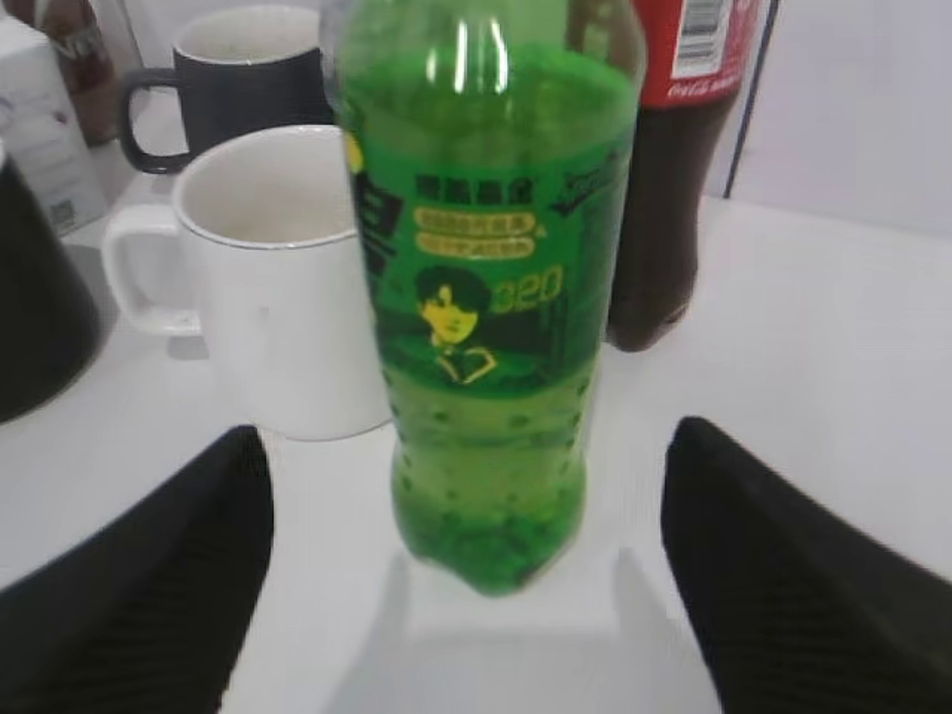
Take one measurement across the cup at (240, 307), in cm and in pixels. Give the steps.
Physical size ≈ 10.0 cm
Endpoints: (213, 148), (261, 425)
Apparent size = sqrt((261 - 213)^2 + (425 - 148)^2) = 281 px
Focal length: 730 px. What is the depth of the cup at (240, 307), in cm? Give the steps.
Depth = focal length * physical size / apparent size = 730 * 10.0 / 281 = 26.0 cm
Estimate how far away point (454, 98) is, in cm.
12.6
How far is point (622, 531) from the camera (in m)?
0.23
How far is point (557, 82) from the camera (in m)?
0.13
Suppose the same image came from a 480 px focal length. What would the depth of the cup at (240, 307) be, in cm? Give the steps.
Depth = focal length * physical size / apparent size = 480 * 10.0 / 281 = 17.1 cm
